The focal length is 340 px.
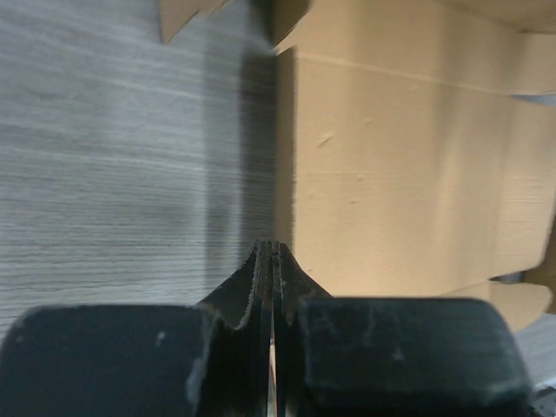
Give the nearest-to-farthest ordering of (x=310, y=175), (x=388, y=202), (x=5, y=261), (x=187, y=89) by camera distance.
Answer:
(x=5, y=261) < (x=187, y=89) < (x=310, y=175) < (x=388, y=202)

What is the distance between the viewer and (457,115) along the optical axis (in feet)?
0.936

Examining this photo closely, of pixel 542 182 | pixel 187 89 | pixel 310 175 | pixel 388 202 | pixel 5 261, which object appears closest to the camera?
pixel 5 261

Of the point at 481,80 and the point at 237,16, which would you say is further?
the point at 481,80

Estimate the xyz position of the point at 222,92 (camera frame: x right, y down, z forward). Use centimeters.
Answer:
(-3.0, -6.4, 18.5)

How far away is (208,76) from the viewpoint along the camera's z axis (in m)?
0.179

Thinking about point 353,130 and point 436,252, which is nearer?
point 353,130

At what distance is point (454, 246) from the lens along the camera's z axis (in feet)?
1.015

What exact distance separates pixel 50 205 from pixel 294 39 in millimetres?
158

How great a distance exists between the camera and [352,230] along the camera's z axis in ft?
0.804

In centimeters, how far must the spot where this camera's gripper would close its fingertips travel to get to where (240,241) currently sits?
5.7

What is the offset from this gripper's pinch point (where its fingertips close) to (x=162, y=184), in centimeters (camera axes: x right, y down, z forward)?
(-5.7, -3.1, 2.6)

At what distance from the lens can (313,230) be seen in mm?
228

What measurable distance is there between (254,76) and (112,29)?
7.4 centimetres

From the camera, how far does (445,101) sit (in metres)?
0.275

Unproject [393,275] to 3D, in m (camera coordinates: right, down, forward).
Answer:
(0.092, 0.053, 0.274)

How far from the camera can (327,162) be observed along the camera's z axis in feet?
0.739

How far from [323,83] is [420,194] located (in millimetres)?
125

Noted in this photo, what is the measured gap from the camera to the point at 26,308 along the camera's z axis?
0.504 ft

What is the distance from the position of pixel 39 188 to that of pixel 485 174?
13.52 inches

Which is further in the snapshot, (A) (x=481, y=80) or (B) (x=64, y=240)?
(A) (x=481, y=80)

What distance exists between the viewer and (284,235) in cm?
21.8

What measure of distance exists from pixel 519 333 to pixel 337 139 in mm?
356

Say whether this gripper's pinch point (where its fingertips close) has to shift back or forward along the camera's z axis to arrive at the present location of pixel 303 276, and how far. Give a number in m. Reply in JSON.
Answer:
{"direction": "back", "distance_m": 0.046}

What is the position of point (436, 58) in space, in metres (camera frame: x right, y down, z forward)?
(0.123, -0.118, 0.263)

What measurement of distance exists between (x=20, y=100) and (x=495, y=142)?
360mm

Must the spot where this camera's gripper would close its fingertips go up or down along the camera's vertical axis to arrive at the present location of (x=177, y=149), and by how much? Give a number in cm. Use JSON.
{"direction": "up", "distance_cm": 5.0}
